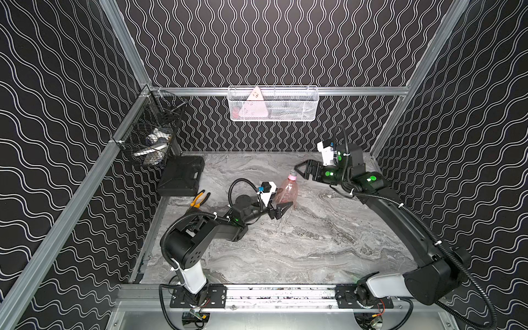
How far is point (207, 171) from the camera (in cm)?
114.9
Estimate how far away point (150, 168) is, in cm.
98.0
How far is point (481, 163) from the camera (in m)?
0.621
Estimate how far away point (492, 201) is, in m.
0.587
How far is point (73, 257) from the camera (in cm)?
58.8
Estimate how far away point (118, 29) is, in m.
0.748
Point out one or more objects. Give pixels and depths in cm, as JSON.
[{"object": "pink triangular card", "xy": [255, 106], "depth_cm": 89.9}, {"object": "white items in mesh basket", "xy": [154, 153], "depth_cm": 75.2}, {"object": "black plastic tool case", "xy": [179, 175], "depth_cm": 105.8}, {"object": "aluminium frame post", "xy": [112, 11], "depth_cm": 70.9}, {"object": "black wire mesh basket", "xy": [147, 140], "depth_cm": 86.0}]
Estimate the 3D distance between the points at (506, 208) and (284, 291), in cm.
71.4
